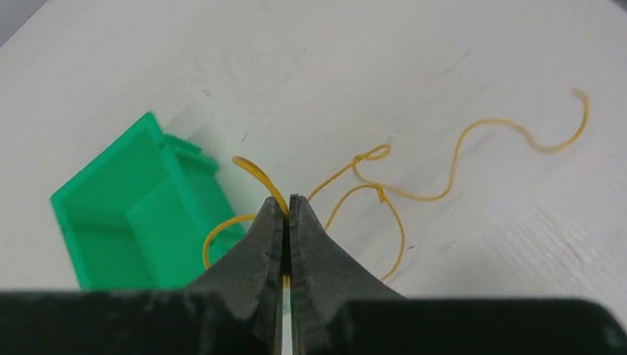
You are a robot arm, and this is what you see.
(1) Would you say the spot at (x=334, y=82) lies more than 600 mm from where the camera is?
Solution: no
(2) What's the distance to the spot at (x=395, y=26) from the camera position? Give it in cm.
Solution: 39.4 cm
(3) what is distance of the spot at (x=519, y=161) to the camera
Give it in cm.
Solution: 33.9 cm
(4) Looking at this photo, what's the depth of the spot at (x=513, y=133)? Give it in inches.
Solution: 13.6 in
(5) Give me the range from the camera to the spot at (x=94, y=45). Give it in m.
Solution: 0.526 m
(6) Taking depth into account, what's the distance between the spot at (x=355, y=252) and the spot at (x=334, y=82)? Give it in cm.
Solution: 14.6 cm
